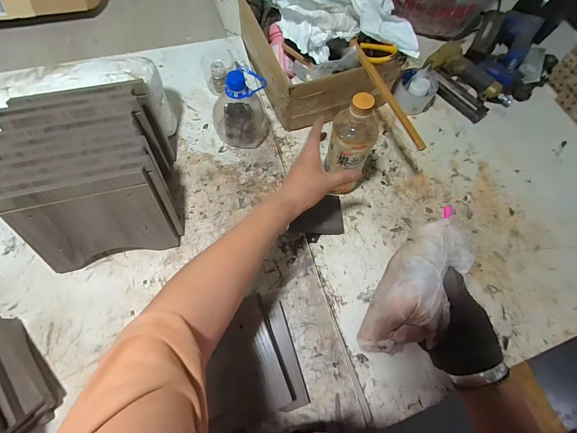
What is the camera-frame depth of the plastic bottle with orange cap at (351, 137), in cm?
45.2
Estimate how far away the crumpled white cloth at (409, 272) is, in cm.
33.4
